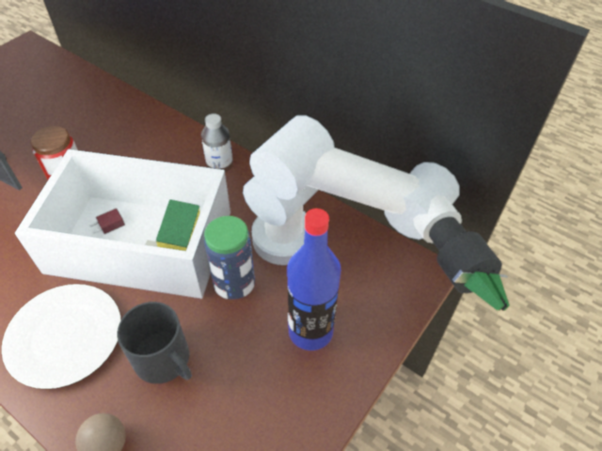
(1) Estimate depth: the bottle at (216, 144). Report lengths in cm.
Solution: 106.5 centimeters
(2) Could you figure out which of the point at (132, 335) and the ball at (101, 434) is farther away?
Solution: the point at (132, 335)
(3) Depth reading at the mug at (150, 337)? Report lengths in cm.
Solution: 89.0 centimeters
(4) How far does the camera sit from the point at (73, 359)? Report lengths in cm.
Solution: 86.5 centimeters
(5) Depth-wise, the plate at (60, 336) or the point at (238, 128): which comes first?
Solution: the plate at (60, 336)
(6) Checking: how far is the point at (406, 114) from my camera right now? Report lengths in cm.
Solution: 92.7 centimeters
